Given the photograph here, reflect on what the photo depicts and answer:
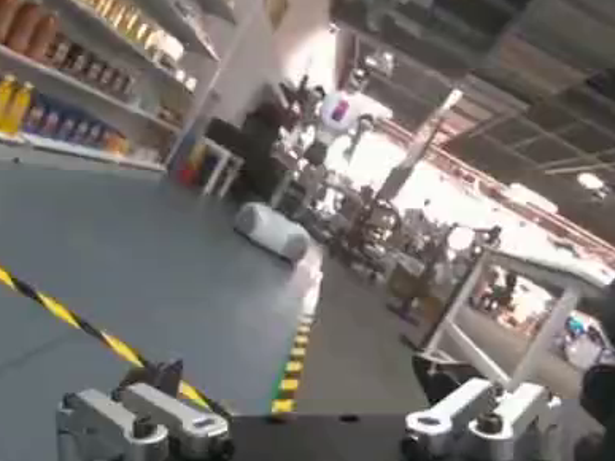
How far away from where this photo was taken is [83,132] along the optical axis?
3.17m

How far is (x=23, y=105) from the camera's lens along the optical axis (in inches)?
92.87

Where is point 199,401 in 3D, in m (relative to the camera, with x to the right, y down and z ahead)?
(-0.267, 0.420, 1.272)

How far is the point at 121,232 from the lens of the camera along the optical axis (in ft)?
7.63

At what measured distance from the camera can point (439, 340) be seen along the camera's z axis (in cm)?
358.8

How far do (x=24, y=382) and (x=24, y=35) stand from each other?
1724mm

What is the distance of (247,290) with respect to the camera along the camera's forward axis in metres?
2.69

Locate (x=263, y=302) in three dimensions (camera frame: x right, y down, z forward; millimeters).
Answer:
(-224, 360, 2607)

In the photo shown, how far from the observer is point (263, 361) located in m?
1.79

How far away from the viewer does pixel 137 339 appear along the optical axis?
4.595 feet

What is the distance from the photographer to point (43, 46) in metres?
2.26

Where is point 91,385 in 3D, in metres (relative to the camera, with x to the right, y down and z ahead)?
(-0.449, 0.321, 1.058)

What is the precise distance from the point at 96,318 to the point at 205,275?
1105mm

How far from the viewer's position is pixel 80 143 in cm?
319.1
